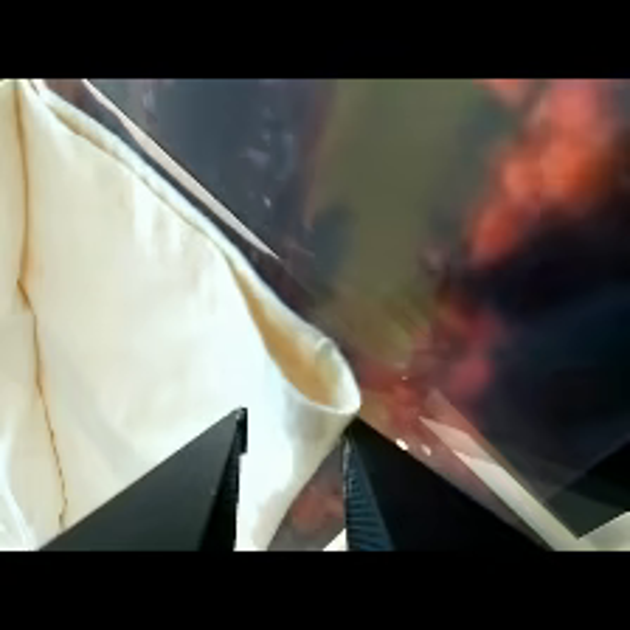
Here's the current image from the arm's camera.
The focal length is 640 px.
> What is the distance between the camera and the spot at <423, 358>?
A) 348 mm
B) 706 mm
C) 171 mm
C
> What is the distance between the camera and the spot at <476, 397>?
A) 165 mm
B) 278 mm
A
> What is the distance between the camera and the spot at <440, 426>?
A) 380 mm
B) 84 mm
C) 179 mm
C
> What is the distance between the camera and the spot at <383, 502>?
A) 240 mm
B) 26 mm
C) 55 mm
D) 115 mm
D
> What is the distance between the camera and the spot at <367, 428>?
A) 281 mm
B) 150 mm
B
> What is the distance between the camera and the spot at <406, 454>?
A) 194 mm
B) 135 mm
B
